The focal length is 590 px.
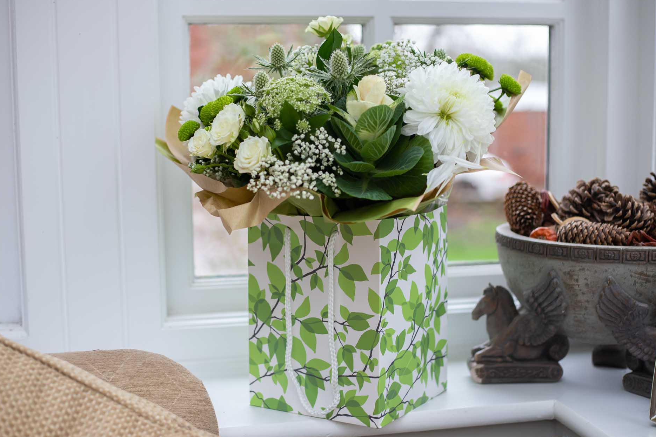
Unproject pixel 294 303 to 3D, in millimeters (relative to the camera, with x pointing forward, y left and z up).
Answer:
(825, 47, -119)

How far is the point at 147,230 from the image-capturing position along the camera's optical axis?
1.00 m

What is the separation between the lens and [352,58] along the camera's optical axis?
2.72 ft

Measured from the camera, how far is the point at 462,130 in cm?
73

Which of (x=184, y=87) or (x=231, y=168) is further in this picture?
(x=184, y=87)

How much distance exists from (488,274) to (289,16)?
615 millimetres

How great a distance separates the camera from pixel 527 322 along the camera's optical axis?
0.95 metres

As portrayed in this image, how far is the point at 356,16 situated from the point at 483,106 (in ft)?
1.37

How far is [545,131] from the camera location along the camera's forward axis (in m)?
1.20

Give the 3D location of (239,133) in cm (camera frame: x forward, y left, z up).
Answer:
(75, 11, 11)

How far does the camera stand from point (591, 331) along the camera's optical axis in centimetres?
89

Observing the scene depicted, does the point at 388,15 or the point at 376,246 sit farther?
the point at 388,15

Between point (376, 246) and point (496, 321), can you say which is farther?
point (496, 321)

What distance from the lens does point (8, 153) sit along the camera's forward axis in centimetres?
99

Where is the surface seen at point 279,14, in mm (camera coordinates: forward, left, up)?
(1040, 86, 357)

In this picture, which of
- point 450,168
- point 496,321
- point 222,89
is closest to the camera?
point 450,168

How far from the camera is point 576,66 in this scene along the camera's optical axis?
3.80ft

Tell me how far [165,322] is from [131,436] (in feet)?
1.79

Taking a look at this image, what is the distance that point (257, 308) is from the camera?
0.87 metres

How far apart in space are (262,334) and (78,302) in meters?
0.35

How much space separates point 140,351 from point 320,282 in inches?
10.1

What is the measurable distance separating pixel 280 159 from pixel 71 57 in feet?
1.51

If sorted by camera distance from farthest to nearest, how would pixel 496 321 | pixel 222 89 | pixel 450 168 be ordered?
pixel 496 321 → pixel 222 89 → pixel 450 168
